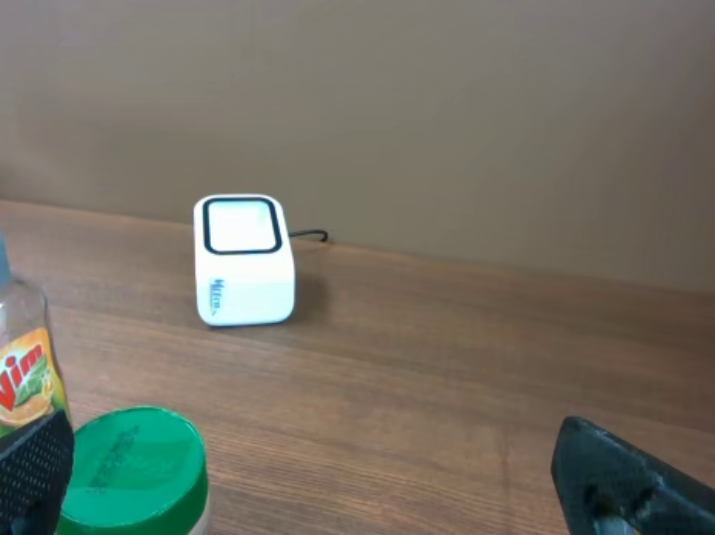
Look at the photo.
Q1. my fingertips and the white scanner, less than 20 cm apart? Return a boolean.
A1. False

